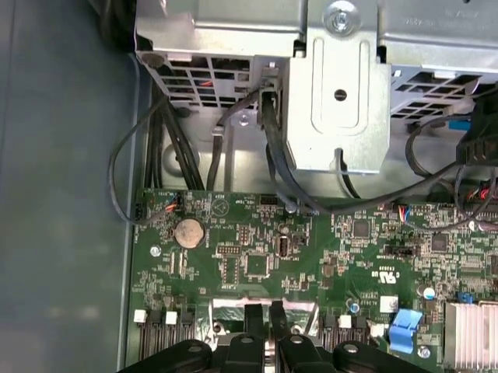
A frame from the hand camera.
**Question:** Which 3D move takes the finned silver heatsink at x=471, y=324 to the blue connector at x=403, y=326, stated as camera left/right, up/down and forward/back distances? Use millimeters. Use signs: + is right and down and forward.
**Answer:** -45, 3, 4

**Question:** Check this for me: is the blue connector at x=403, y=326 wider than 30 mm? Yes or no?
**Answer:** No

